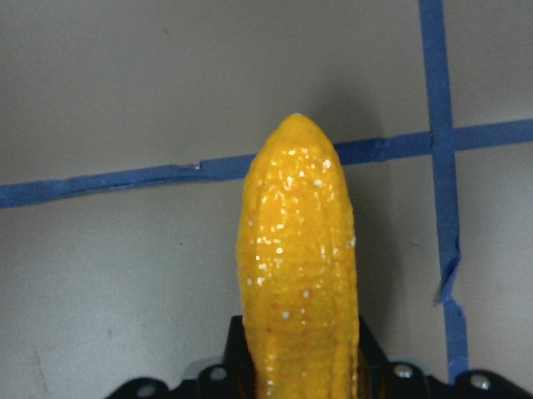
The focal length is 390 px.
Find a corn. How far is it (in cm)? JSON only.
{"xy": [299, 266], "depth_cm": 12.7}
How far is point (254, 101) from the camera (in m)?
0.165
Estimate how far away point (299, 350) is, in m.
0.128
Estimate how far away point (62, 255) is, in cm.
17.0
